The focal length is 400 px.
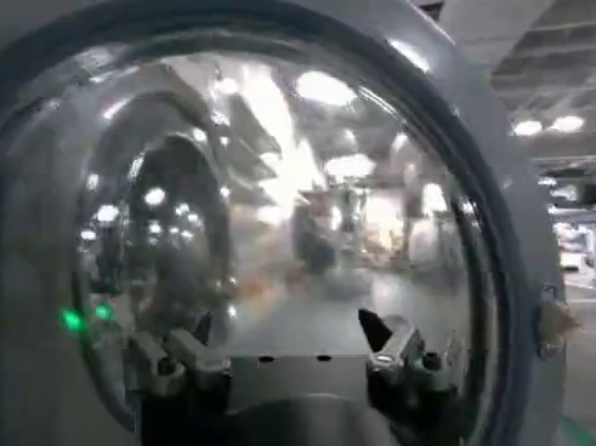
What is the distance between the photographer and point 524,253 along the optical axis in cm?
27.8

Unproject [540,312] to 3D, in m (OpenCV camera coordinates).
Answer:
(0.165, 0.061, 0.281)

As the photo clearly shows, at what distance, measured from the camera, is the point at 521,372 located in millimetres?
276

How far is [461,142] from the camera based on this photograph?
0.265m

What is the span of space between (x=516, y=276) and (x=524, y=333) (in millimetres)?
39

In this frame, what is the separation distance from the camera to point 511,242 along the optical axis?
0.905ft

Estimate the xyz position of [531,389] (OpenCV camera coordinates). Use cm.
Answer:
(15.5, 11.2, 27.5)

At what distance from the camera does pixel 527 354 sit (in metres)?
0.277

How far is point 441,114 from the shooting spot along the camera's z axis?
0.852 ft

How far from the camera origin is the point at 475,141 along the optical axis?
0.265 m

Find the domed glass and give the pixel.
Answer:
[271,206]

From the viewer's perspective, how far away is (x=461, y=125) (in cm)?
26.1
